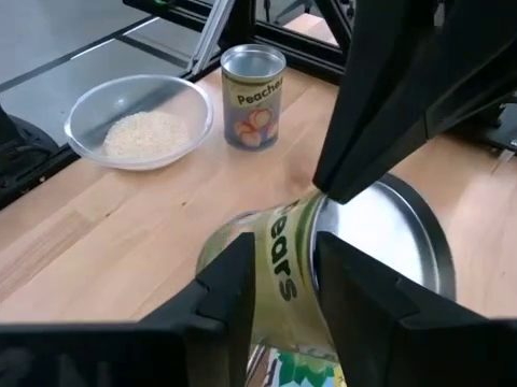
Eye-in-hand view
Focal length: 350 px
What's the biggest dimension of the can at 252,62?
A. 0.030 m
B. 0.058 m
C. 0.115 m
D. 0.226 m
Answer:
C
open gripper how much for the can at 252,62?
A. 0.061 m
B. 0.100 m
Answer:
A
